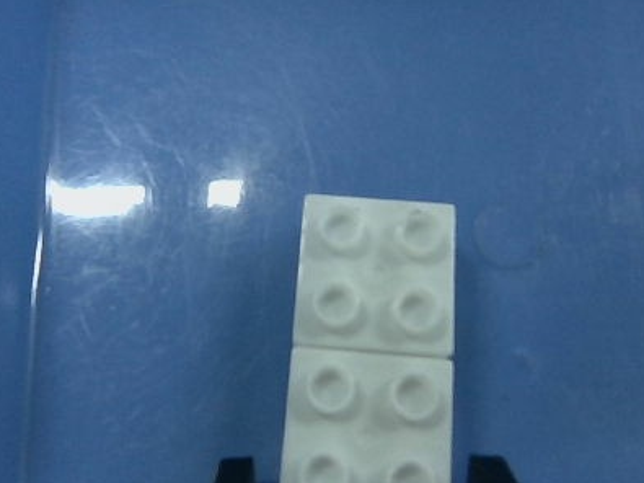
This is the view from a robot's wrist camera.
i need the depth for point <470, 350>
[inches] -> Point <470, 350> sits about 7in away.
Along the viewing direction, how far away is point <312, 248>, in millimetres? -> About 155mm.
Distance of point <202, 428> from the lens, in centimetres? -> 16cm from the camera.
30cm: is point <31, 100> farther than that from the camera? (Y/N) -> N
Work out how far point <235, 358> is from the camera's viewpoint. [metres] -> 0.17m, roughly.
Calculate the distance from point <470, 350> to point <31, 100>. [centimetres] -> 12cm or so.
